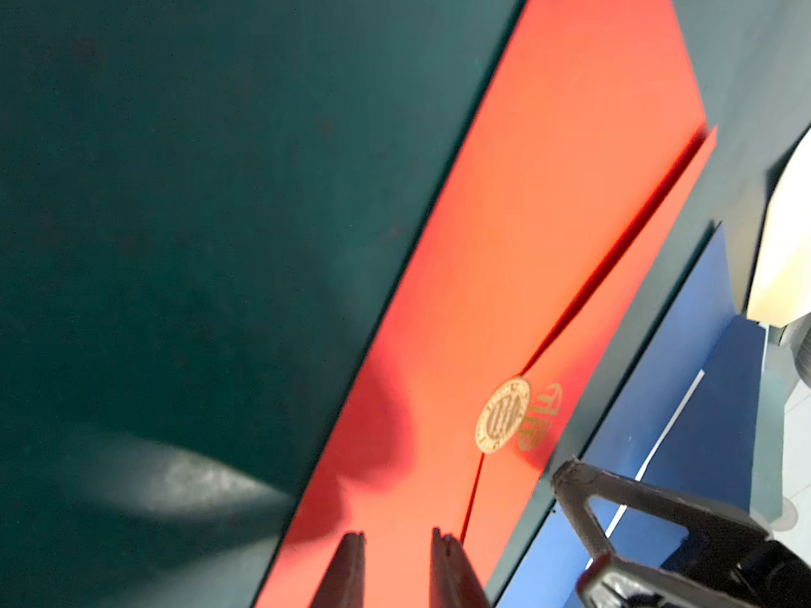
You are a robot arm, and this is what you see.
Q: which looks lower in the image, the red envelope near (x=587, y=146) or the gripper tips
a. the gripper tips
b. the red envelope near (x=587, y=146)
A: a
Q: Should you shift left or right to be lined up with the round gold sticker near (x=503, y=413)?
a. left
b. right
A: b
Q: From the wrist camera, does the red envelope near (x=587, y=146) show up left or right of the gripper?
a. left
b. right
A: b
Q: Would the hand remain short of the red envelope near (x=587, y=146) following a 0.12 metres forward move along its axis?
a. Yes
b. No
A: b
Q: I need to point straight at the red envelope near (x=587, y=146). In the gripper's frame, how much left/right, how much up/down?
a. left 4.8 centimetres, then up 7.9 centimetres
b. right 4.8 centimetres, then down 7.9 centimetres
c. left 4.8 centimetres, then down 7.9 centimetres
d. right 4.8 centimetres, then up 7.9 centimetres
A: d
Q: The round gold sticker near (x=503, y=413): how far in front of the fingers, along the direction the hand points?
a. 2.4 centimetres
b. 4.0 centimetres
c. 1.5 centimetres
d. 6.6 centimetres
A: b
